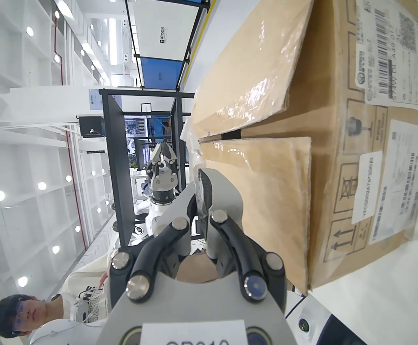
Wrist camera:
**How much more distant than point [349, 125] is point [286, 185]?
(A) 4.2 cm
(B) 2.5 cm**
(B)

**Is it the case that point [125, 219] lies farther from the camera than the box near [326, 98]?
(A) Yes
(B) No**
(A)

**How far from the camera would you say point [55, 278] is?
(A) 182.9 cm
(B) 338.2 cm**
(B)

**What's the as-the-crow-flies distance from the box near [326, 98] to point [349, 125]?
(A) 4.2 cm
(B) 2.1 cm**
(B)

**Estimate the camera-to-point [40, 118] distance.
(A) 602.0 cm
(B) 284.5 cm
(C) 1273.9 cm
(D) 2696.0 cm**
(B)

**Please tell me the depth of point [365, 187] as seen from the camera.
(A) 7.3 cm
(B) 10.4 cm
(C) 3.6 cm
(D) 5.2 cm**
(B)

